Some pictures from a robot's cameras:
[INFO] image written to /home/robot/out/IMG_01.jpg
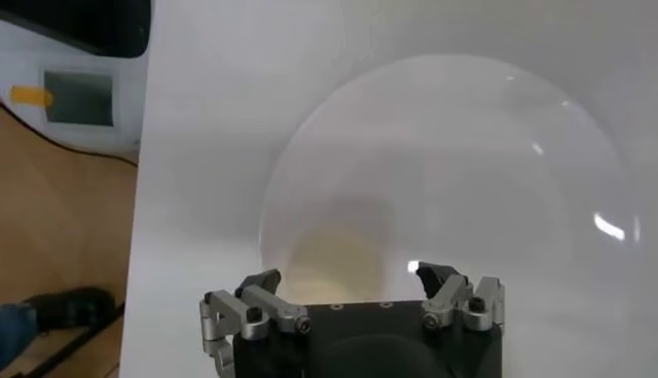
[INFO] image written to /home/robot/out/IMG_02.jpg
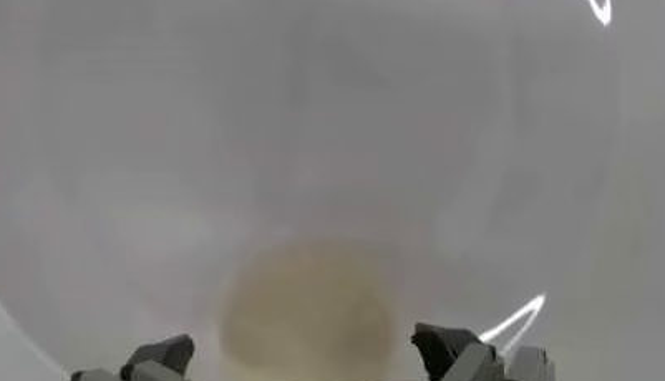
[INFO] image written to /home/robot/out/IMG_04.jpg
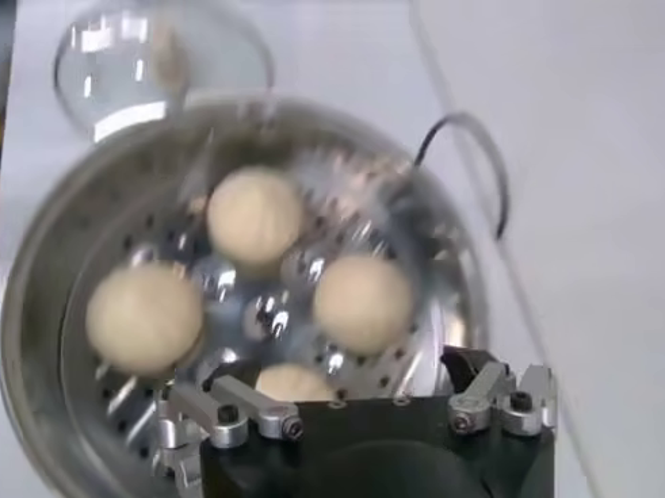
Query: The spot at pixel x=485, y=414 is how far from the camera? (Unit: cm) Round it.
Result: 15
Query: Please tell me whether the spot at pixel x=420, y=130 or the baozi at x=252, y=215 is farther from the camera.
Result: spot at pixel x=420, y=130
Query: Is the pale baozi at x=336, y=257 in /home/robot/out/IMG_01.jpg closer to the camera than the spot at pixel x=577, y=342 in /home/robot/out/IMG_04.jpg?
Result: Yes.
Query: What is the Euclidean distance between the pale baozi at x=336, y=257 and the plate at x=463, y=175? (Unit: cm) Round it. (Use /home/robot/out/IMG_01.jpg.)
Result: 13
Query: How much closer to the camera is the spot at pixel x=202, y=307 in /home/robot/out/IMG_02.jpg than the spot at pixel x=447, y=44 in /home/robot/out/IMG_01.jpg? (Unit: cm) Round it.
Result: 6
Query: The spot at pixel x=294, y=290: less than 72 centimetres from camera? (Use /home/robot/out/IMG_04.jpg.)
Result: Yes.
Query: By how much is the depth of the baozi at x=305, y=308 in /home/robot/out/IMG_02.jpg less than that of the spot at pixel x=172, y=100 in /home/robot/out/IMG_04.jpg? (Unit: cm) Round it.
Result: 32
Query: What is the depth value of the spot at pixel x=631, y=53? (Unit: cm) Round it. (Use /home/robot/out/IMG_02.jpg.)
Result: 32
